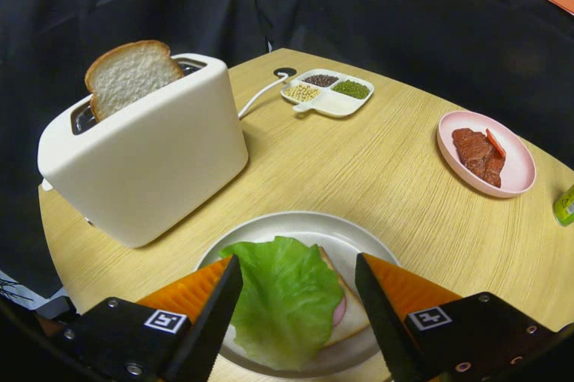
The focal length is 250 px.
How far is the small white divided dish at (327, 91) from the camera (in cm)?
49.1
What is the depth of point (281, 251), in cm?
21.3
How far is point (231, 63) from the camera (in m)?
0.897
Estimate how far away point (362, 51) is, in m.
0.695
